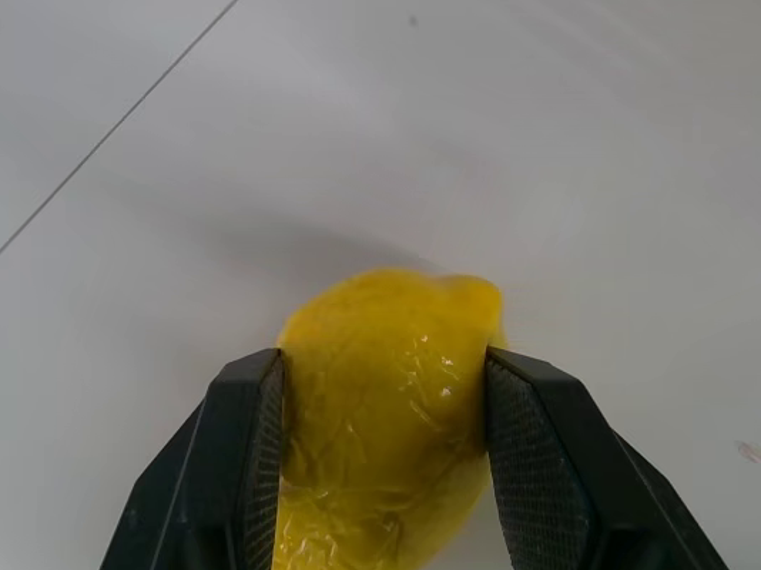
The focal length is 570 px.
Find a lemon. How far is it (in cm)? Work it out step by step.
Location: (386, 468)
Opposite edges: (286, 442), (483, 448)
Apparent size = √((483 − 286)² + (448 − 442)²) = 197 px
Actual size ≈ 3.3 cm
Depth = focal length × actual size / apparent size = 570 × 3.3 / 197 = 9.5 cm
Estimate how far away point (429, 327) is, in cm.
9.1
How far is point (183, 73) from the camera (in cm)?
16.7
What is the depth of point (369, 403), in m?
0.09
